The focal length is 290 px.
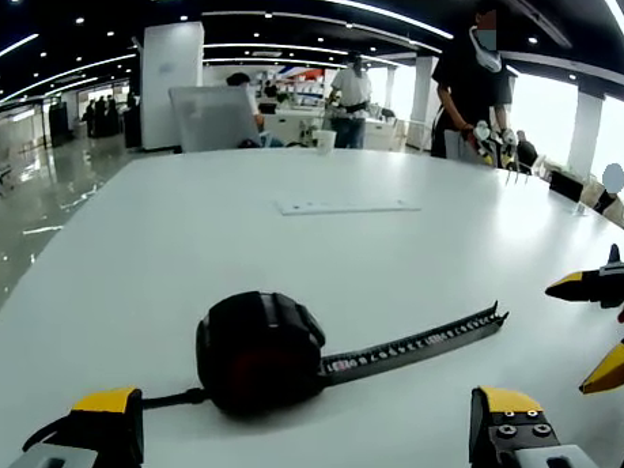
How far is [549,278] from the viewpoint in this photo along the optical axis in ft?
1.277

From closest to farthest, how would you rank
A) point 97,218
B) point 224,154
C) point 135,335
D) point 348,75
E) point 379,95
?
point 135,335
point 97,218
point 224,154
point 348,75
point 379,95

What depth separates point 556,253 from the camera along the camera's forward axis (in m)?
0.489

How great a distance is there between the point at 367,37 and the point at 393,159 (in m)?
5.837

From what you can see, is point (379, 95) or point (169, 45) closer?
point (169, 45)

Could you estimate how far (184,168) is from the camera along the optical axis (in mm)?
798

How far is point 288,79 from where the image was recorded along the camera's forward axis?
5.391m

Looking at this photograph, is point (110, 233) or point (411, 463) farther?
point (110, 233)

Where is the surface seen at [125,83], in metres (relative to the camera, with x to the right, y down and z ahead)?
(-3.463, -2.904, 3.988)

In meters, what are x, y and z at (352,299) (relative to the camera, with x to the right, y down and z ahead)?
(0.046, 0.074, 0.316)

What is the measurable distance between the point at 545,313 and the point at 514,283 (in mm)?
76

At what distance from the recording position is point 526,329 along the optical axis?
0.898 feet

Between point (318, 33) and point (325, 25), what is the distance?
0.483 metres

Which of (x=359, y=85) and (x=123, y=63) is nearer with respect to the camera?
(x=359, y=85)

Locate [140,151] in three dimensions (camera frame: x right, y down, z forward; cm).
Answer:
(-314.9, -158.3, 446.7)

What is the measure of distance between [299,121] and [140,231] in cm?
278.3

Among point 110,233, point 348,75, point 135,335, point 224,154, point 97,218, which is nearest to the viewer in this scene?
point 135,335

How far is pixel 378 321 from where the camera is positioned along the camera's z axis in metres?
0.287

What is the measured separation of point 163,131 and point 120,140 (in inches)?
36.25

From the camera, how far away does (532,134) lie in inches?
161.09

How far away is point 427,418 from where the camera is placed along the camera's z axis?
18.3 cm

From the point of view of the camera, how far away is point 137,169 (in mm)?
809

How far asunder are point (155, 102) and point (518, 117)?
22.324ft
